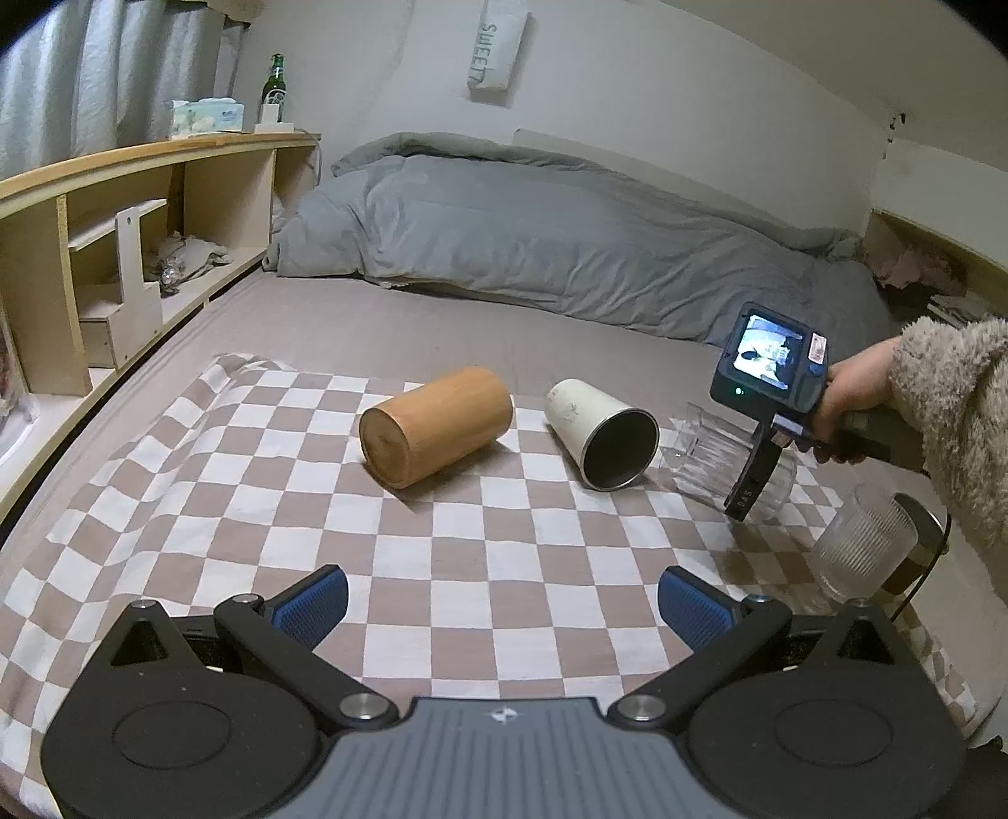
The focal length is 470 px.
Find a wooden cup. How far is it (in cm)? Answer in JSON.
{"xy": [421, 430], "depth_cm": 34.8}
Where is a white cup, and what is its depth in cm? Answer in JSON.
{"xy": [610, 436], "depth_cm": 41.7}
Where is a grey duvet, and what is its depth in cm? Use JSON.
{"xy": [551, 231], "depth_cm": 99.5}
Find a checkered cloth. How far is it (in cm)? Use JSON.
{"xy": [498, 578], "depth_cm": 32.4}
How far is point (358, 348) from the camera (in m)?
0.699
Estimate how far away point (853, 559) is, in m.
0.280
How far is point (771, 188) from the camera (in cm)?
122.3
